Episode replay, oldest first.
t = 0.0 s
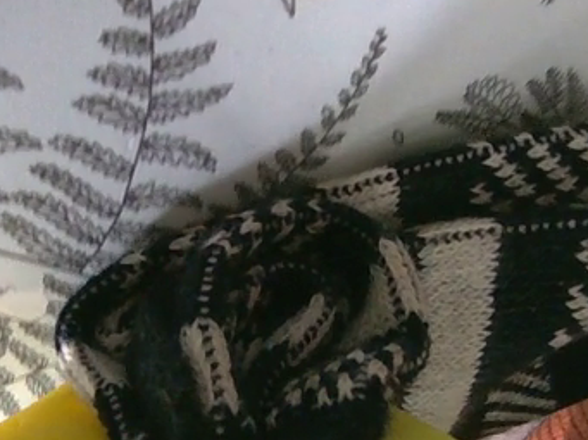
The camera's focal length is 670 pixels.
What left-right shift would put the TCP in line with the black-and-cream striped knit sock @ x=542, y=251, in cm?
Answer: 4.5 cm to the right
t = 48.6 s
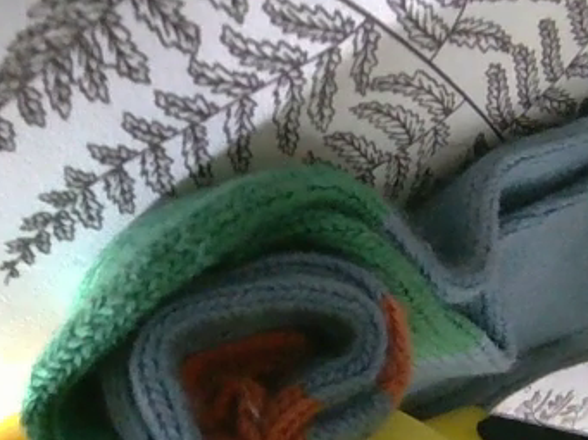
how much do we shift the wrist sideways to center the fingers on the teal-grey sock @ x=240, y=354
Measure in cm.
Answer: 0.2 cm to the right
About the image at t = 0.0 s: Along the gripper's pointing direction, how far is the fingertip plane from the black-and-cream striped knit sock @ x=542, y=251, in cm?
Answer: 0.9 cm
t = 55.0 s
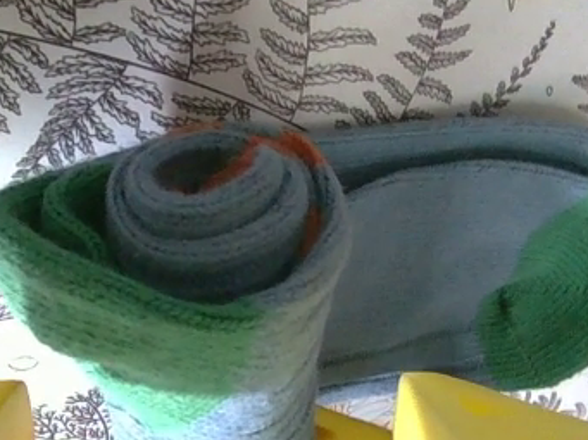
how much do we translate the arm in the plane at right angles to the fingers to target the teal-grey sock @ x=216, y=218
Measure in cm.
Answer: 0.0 cm to the right, 2.6 cm up
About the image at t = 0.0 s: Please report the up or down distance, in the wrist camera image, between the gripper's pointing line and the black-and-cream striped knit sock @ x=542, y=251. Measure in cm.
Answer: 2.1 cm up
